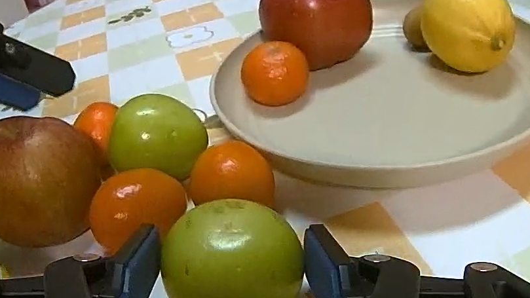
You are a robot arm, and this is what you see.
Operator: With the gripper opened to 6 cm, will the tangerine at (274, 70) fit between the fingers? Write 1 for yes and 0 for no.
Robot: 1
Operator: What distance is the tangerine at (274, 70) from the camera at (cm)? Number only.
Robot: 26.7
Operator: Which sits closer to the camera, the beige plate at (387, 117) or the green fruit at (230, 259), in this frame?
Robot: green fruit
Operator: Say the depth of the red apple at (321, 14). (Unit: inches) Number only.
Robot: 10.7
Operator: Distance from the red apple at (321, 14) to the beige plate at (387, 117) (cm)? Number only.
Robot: 7.1
